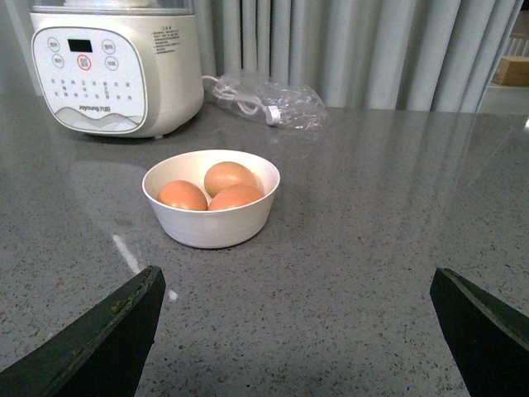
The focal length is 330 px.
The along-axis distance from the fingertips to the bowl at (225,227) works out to 13.6 centimeters.
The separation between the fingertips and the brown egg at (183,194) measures 18.9 centimeters.
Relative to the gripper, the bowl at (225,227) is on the left.
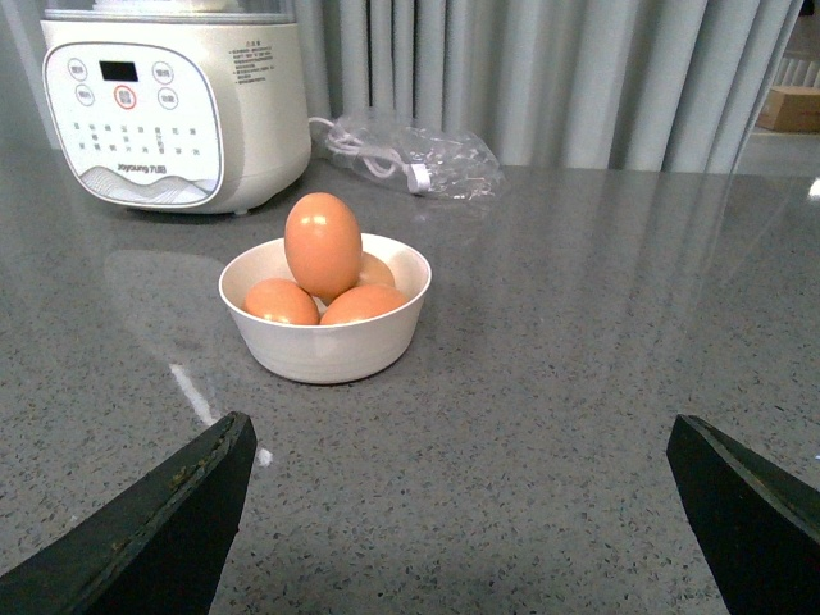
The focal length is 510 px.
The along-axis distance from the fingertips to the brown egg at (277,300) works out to 16.4 centimeters.
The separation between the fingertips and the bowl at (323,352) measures 16.4 centimeters.
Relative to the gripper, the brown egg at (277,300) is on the left.
